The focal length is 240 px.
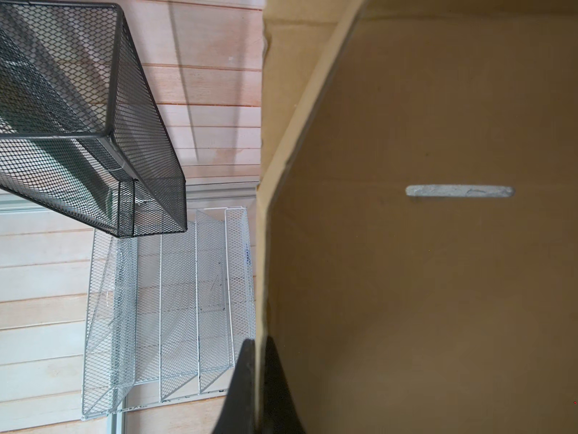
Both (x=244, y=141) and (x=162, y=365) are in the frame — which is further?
(x=162, y=365)

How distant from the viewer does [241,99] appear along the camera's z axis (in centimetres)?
35.7

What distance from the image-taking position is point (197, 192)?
23.45 inches

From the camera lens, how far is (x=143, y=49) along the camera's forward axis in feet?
0.846

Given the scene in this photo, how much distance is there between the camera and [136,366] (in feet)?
1.607

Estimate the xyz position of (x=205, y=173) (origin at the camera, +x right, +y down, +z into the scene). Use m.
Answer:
(-0.203, -0.098, 0.556)

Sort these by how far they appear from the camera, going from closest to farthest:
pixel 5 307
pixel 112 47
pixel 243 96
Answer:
pixel 112 47 < pixel 243 96 < pixel 5 307

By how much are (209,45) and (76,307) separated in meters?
0.593

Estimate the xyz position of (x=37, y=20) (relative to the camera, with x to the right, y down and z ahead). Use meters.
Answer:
(-0.195, -0.144, 0.160)

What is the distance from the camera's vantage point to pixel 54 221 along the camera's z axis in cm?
51.4

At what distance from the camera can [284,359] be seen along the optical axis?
137mm

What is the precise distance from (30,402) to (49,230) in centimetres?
34.2

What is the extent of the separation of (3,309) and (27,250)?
12.5 cm

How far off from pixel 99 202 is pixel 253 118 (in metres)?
0.264

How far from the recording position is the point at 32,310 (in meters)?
0.471

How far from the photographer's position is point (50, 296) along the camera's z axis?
1.592 ft

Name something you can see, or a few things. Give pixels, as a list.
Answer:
- black basket (38, 94)
- paper box (452, 286)

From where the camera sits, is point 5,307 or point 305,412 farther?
point 5,307
